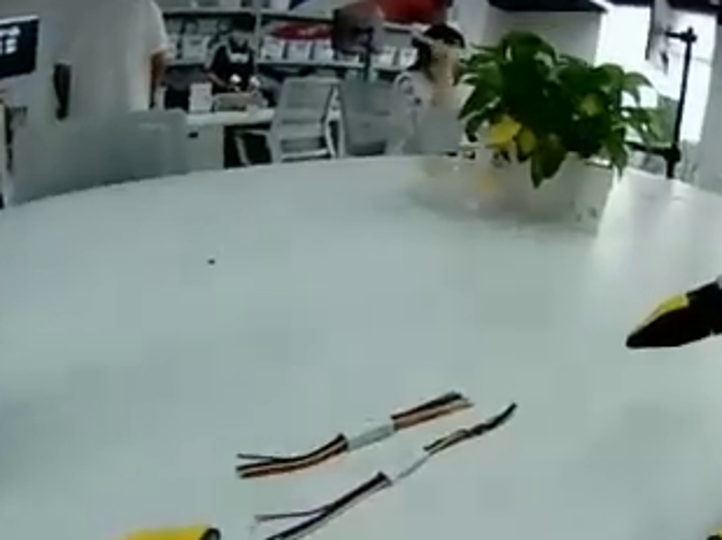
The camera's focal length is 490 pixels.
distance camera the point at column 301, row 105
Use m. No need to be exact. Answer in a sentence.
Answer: In this image, the depth of the point at column 301, row 105 is roughly 2.99 metres.
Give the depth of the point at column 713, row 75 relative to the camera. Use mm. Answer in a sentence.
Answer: In this image, the depth of the point at column 713, row 75 is roughly 3835 millimetres.
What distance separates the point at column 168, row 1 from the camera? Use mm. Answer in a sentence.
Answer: Relative to the camera, the point at column 168, row 1 sits at a depth of 4467 millimetres.
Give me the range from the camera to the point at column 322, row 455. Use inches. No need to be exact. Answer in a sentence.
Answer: Seen from the camera, the point at column 322, row 455 lies at a depth of 11 inches.
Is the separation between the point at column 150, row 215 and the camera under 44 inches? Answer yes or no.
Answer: Yes
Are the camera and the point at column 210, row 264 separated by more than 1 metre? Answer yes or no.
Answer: No
